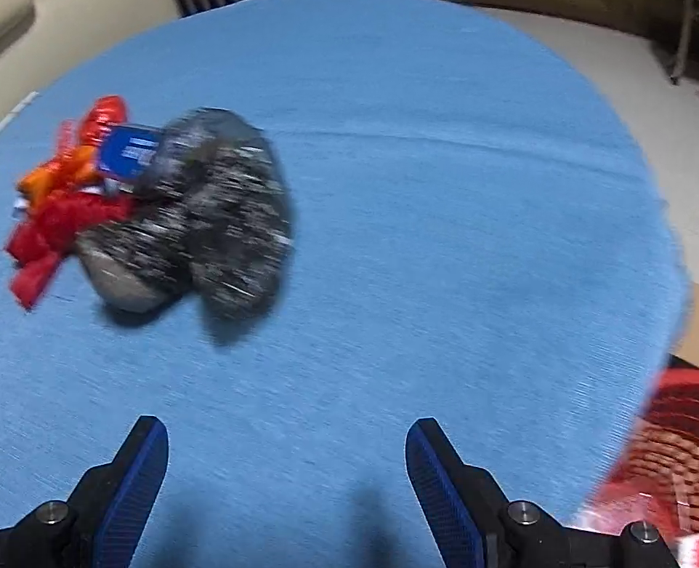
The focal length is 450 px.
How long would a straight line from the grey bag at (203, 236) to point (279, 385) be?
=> It's about 82 millimetres.
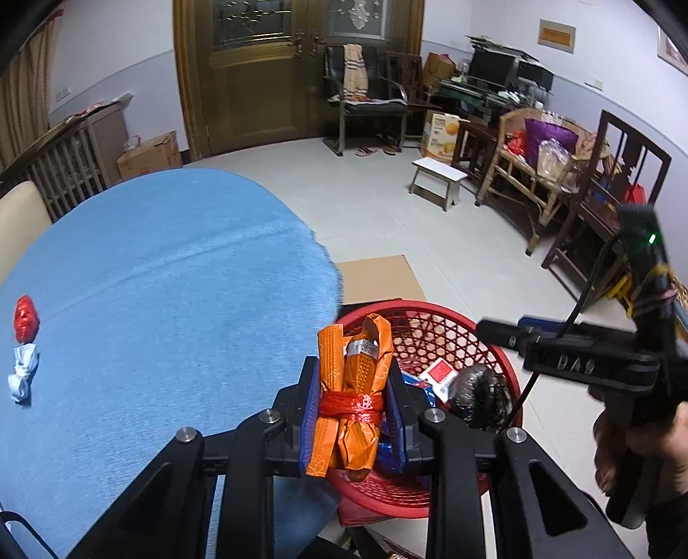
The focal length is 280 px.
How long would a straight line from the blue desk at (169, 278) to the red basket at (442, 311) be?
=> It's about 323 millimetres.
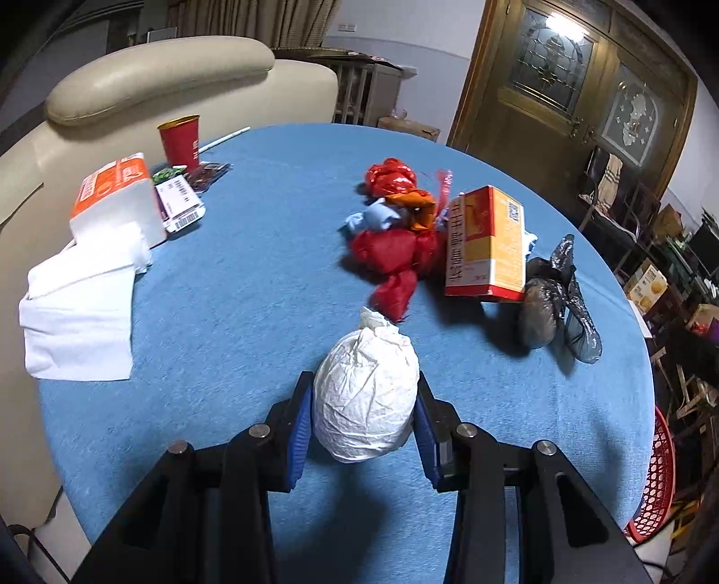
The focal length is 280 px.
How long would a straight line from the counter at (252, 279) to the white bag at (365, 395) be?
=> It's about 146 millimetres.
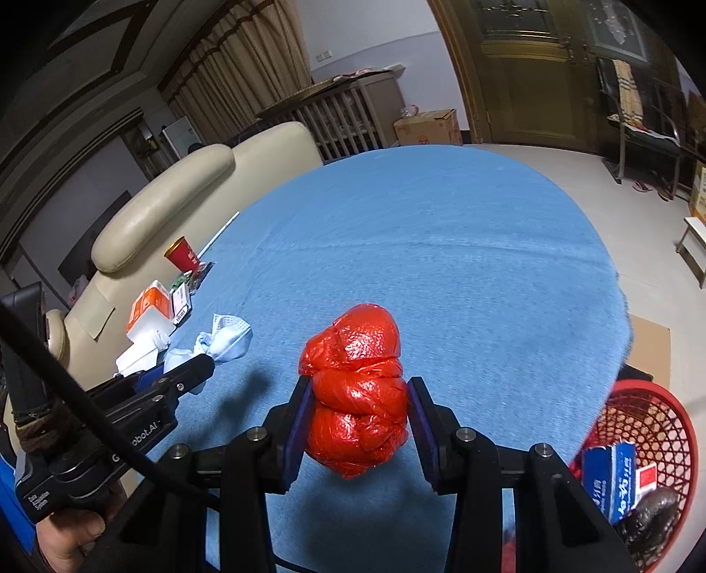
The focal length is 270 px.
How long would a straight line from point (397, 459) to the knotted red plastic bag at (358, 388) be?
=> It's about 112 millimetres.
